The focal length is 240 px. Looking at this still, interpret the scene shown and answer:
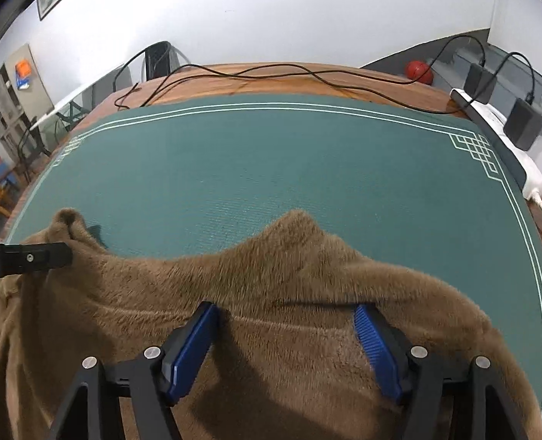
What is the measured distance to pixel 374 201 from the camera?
17.2 centimetres

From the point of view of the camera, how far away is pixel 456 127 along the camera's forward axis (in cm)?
23.7

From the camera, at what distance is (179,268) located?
132 millimetres

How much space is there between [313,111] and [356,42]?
4.984 ft

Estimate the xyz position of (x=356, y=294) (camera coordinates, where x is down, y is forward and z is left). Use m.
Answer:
(0.038, 0.112, -0.044)

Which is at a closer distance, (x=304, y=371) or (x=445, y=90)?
(x=304, y=371)

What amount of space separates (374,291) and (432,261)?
6.7 cm

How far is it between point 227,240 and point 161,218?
2.61 inches

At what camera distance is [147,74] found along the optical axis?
1495 millimetres

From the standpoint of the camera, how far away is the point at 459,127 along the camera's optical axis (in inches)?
9.32

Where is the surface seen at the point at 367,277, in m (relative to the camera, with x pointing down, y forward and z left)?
(0.029, 0.113, -0.050)

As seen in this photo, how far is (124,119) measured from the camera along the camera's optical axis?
1.076 feet

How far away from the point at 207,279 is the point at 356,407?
0.106 metres

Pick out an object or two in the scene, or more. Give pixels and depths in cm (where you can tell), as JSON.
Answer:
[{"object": "green mat", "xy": [283, 156], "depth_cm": 21.0}, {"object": "wooden table", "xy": [283, 87], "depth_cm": 31.5}, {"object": "red ball", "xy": [418, 72], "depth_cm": 112.4}, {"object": "white power strip", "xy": [514, 152]}]

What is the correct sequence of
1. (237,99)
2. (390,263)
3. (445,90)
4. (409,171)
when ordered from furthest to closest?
(445,90) > (237,99) > (409,171) > (390,263)

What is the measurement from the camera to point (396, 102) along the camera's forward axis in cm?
27.3

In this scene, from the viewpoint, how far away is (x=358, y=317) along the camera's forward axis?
0.349ft

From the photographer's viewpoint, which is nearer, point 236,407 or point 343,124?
point 236,407
